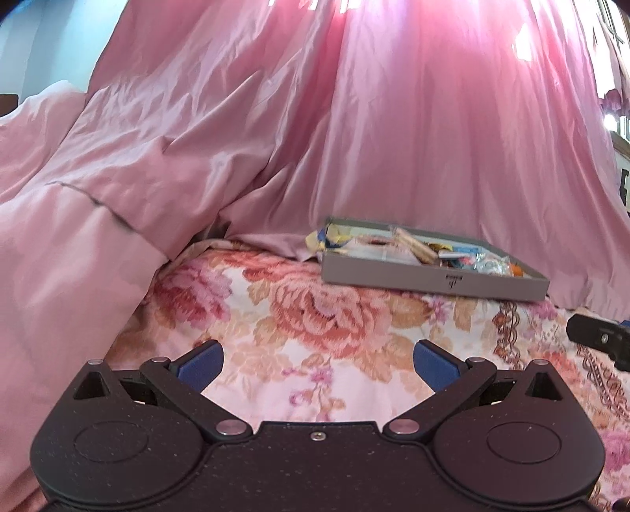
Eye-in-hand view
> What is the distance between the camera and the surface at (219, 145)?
18.7 inches.
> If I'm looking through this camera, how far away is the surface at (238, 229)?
16.7 inches.
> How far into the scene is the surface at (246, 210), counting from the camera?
17.3 inches.
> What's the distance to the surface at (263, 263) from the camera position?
15.0 inches.
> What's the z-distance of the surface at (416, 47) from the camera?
16.5 inches.
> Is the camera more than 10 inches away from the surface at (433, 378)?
No.
